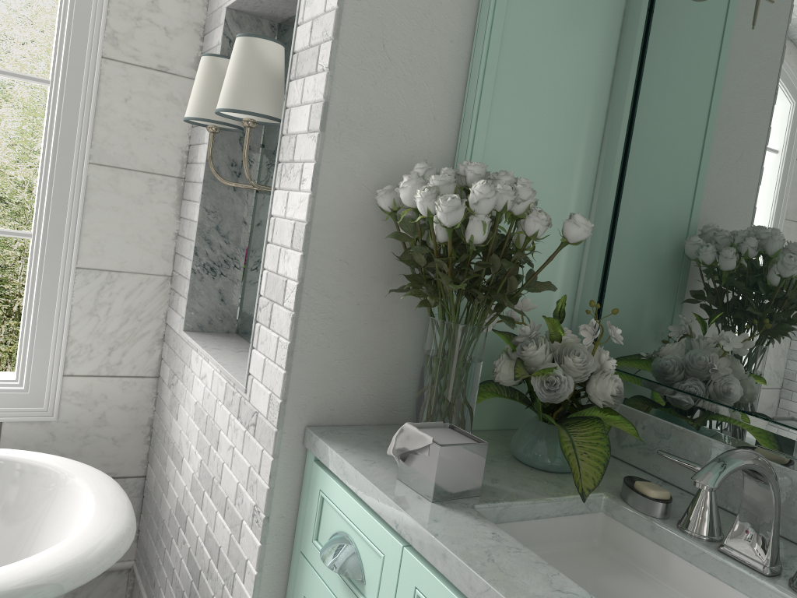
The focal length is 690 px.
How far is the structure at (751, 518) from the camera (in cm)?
115.3
